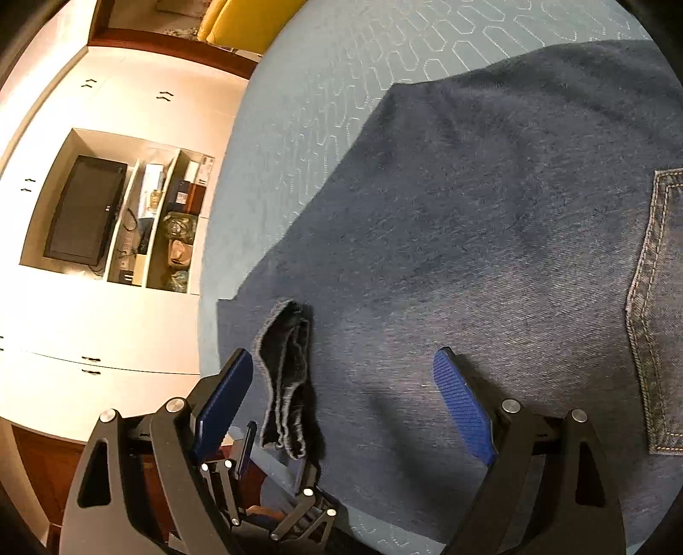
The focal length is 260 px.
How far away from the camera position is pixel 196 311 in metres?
1.46

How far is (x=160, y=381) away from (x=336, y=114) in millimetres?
1693

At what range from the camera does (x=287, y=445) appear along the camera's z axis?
0.572 ft

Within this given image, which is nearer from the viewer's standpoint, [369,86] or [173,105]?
[369,86]

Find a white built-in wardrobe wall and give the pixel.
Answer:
(107, 333)

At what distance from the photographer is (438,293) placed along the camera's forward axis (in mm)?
126

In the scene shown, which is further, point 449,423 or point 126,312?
point 126,312

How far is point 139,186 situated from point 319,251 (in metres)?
1.95

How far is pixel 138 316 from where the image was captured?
3.904ft

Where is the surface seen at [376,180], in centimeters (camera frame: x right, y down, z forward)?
(2.2, -6.9, 17.1)

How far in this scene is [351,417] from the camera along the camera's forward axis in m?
0.16

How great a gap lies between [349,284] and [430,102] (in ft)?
0.45

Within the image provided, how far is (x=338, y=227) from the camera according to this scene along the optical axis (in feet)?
0.65

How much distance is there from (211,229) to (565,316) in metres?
0.83

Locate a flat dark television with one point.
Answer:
[83,211]

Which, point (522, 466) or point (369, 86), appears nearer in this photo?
point (522, 466)

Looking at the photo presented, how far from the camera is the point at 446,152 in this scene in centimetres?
12.9

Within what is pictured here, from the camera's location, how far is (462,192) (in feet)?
0.40

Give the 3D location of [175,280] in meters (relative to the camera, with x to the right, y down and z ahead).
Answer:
(-1.082, -0.001, 1.398)
